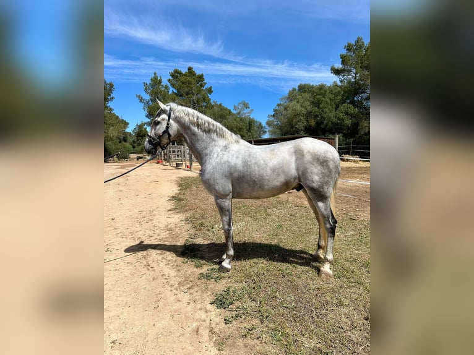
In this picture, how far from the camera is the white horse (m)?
3.31 m.
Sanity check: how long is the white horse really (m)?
2.57 m.
